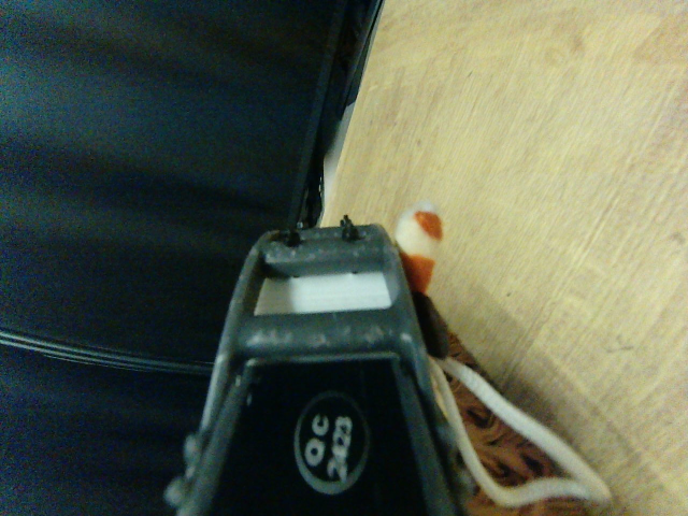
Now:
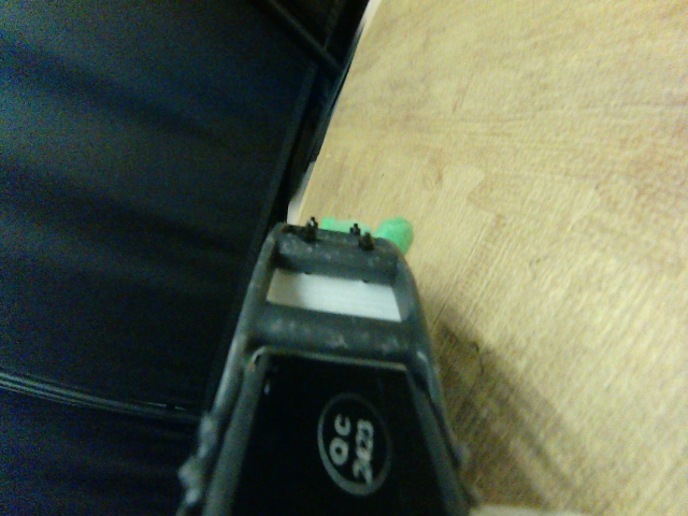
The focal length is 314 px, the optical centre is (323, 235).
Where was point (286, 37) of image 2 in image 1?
out of view
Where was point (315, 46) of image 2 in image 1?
out of view
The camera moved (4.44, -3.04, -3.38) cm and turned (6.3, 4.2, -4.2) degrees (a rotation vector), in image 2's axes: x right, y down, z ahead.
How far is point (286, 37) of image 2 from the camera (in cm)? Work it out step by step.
Same point in image 1: out of view, so can't triangulate
Depth by eye: about 48.3 cm
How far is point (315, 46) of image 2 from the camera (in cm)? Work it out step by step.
Same point in image 1: out of view, so can't triangulate
Depth by eye: about 49.0 cm
